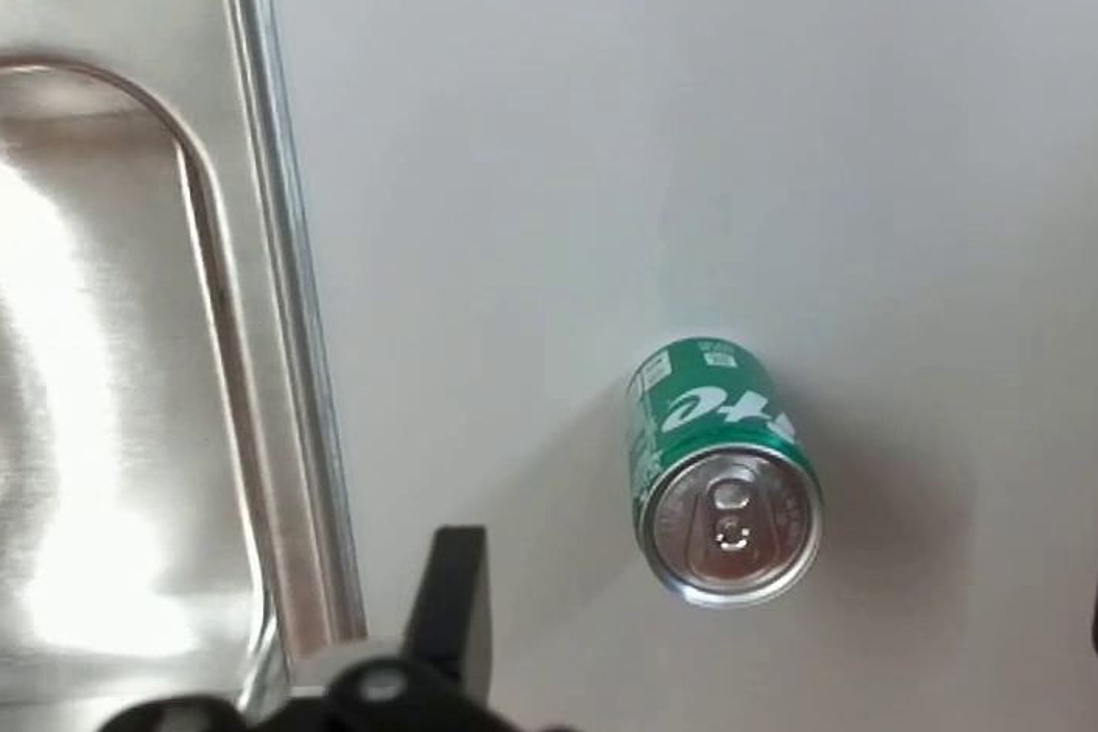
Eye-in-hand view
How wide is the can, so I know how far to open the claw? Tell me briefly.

I'd estimate 0.052m.

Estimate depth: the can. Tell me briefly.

0.337m from the camera.

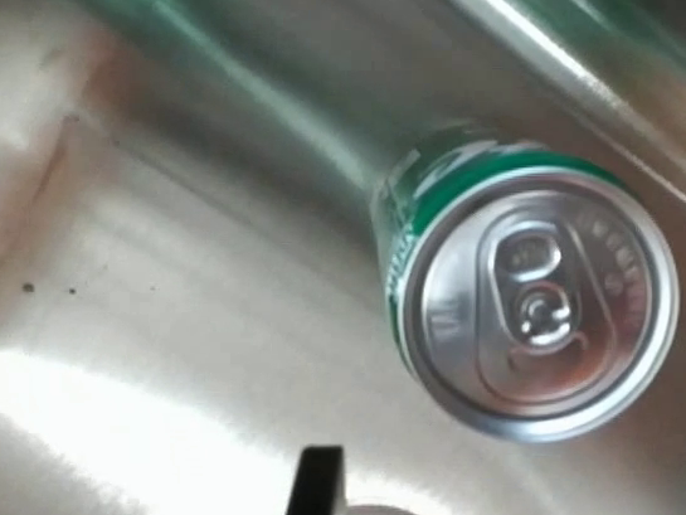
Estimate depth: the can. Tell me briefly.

0.166m from the camera.

